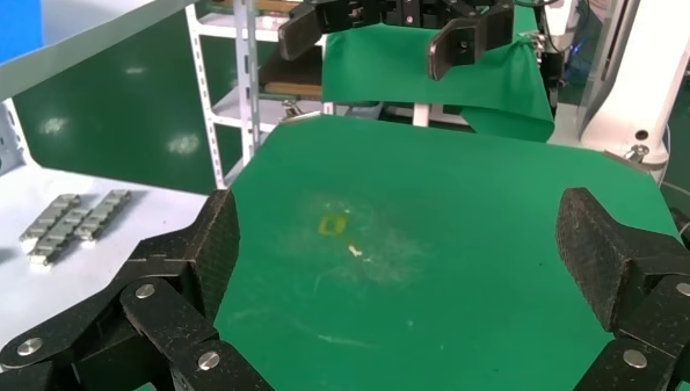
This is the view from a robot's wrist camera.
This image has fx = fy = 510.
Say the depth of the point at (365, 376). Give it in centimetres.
47.3
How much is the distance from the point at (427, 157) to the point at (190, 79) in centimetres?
255.4
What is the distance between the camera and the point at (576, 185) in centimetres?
73.3
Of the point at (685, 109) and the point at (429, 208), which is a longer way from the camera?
point at (685, 109)
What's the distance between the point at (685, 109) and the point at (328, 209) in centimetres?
327.2
